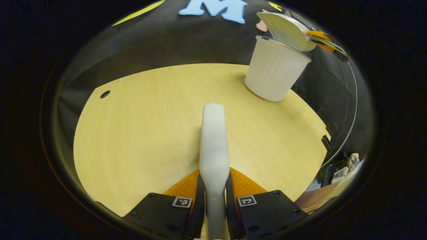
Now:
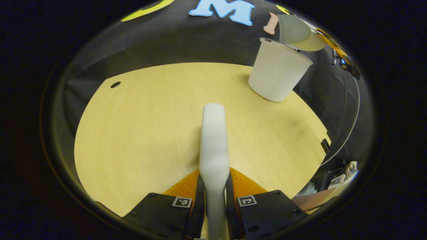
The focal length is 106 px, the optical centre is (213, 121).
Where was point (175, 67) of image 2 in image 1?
[167, 70]
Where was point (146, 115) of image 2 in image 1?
[140, 126]
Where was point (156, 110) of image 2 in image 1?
[151, 120]
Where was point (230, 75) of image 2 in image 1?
[224, 75]
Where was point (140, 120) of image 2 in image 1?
[135, 132]
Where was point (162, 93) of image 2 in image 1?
[155, 100]
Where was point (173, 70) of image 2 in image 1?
[165, 74]
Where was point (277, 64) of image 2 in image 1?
[275, 63]
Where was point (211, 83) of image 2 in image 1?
[206, 85]
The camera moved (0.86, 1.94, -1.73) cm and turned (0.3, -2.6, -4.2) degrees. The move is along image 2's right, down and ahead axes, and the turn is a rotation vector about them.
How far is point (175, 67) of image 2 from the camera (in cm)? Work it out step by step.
In image 1: (167, 70)
Lens distortion: too large to triangulate
Estimated depth ≈ 41.9 cm
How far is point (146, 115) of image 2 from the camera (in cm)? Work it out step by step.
In image 1: (140, 126)
Lens distortion: too large to triangulate
Estimated depth ≈ 23.3 cm
